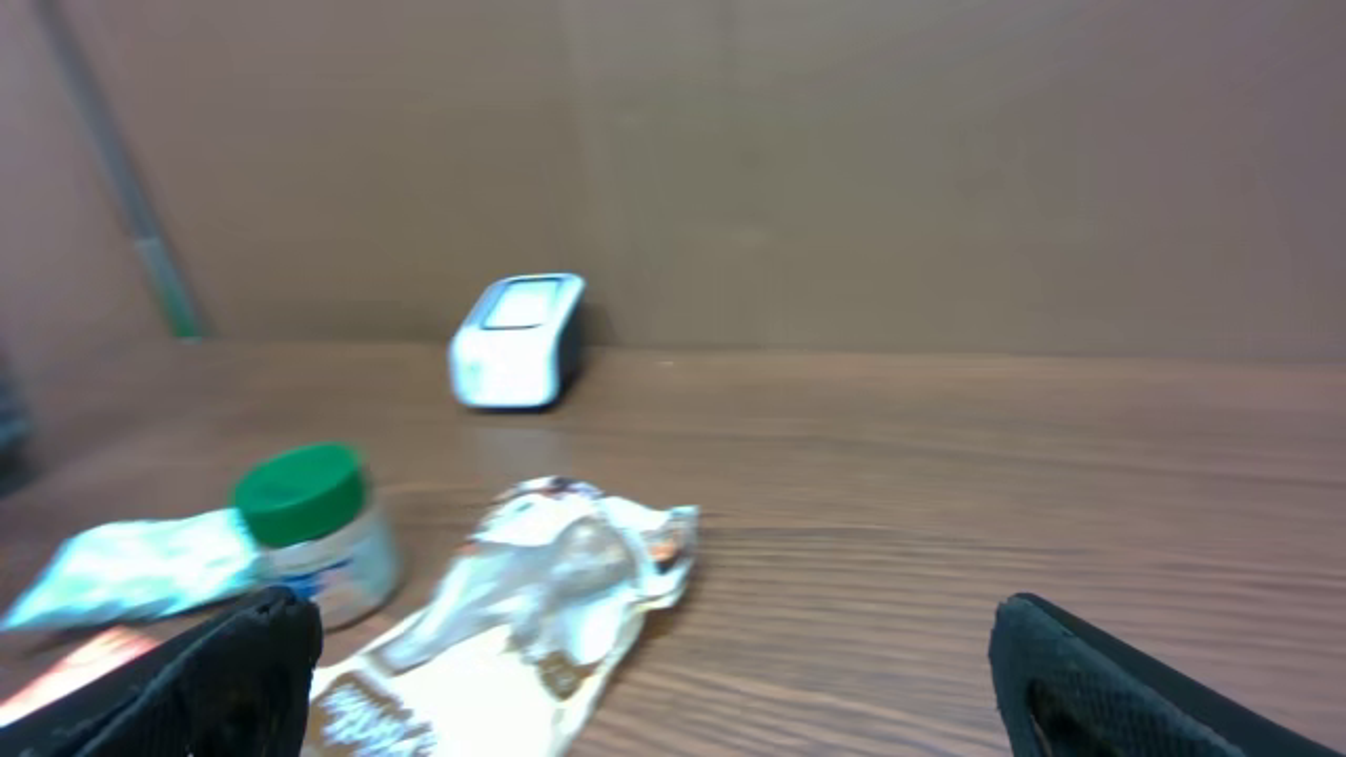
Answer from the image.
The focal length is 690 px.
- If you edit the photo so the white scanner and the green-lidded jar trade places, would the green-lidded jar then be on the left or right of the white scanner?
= right
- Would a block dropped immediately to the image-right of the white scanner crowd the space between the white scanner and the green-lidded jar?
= no
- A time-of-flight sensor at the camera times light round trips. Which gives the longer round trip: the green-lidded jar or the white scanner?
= the white scanner
